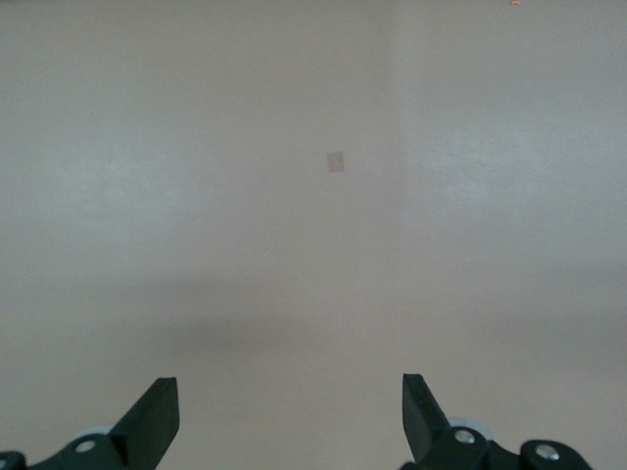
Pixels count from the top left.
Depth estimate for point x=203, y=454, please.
60.6 cm.
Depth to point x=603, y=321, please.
55.6 cm.
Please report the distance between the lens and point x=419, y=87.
54.7 cm.
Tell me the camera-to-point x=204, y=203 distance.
57.8 cm.
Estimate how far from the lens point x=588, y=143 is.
53.9 cm.
